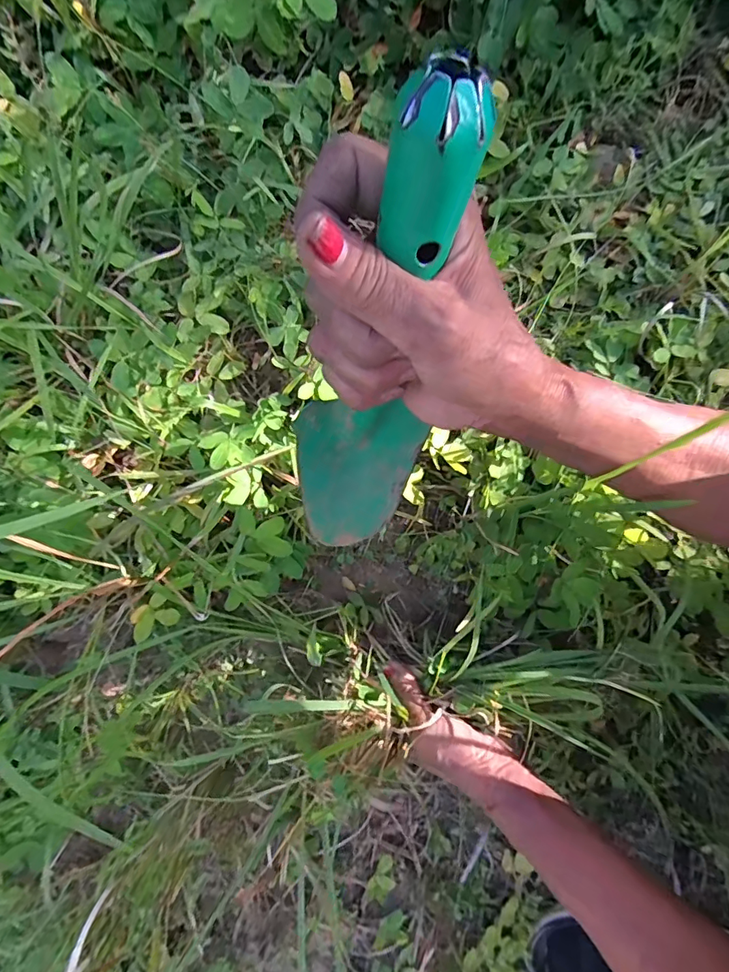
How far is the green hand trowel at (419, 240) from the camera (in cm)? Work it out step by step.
Edge pixels: (475, 65), (325, 546)
Real size ≈ 23.3 cm
Size in pixels = √((475 − 325)² + (546 − 65)²) = 504 px
Focal length ≈ 480 px
Distance from the camera = focal length × real size / size in pixels = 480 × 23.3 / 504 = 22.2 cm
